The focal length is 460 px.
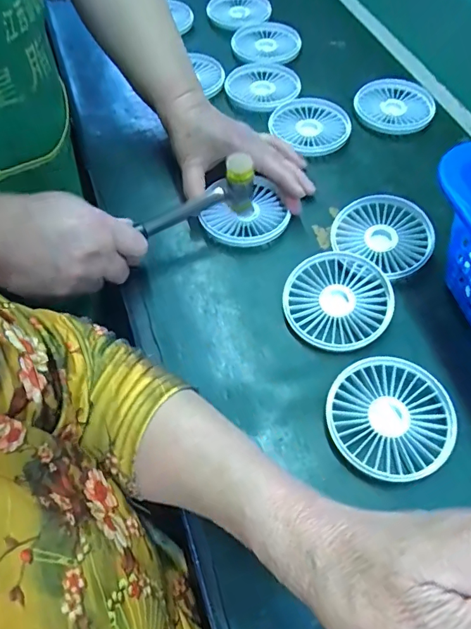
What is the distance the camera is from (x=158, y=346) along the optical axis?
1.272 ft

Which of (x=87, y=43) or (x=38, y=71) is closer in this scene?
(x=38, y=71)

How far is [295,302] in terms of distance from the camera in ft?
1.308

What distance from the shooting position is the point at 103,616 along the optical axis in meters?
0.199

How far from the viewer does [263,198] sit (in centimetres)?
46.1

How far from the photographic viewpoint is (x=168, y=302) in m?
0.413

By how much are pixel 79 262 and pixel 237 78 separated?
0.363 m

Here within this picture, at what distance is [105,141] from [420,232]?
36.3 centimetres

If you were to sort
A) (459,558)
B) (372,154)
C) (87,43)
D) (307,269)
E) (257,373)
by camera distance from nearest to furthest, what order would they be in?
1. (459,558)
2. (257,373)
3. (307,269)
4. (372,154)
5. (87,43)

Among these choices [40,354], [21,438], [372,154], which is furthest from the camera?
[372,154]

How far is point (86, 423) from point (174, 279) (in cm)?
18.5

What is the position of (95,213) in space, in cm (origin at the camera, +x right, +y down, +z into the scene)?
(-10.9, -7.9, 36.2)

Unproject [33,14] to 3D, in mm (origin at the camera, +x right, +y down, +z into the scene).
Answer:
(-167, -248, 384)

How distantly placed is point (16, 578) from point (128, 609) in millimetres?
65

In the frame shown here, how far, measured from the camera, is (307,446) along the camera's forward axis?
1.112 feet

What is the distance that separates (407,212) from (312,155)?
12.7 centimetres

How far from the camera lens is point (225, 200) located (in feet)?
1.412

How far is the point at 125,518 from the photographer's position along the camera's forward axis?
24.9 centimetres

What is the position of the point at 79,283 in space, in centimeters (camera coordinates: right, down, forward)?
(-12.5, -2.5, 37.1)

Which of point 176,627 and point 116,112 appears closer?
point 176,627

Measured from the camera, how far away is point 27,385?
0.226m

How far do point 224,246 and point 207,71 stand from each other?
0.276 meters

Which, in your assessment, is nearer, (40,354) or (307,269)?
(40,354)
